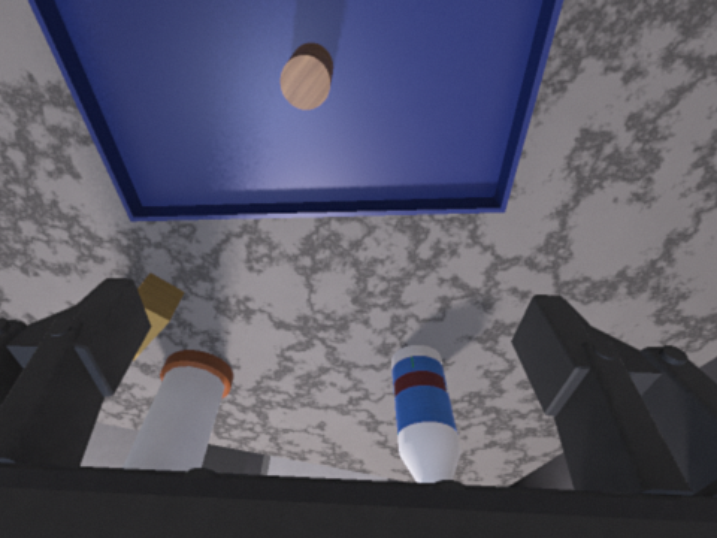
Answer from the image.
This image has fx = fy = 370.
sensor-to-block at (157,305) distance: 35 centimeters.
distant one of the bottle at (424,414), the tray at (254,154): The bottle.
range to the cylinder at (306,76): 21 centimeters.
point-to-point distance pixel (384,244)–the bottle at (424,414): 17 centimeters.
